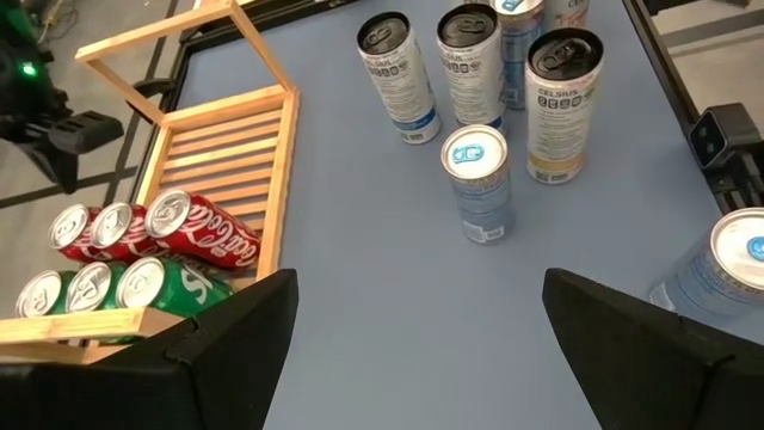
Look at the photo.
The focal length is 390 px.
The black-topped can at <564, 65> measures 0.052 m across.
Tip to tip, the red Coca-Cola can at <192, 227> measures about 0.125 m.
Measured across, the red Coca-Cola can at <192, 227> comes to 0.057 m.
